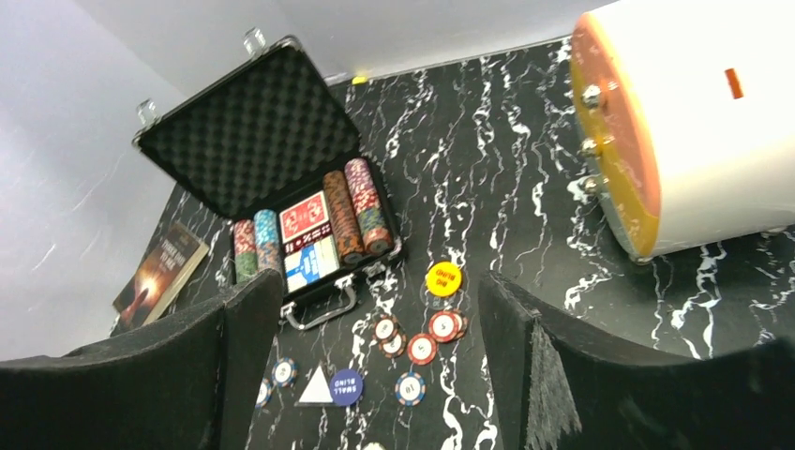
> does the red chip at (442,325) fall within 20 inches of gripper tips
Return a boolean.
True
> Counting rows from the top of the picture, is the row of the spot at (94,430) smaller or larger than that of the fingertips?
Larger
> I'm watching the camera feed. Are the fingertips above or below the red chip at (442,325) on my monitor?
Above
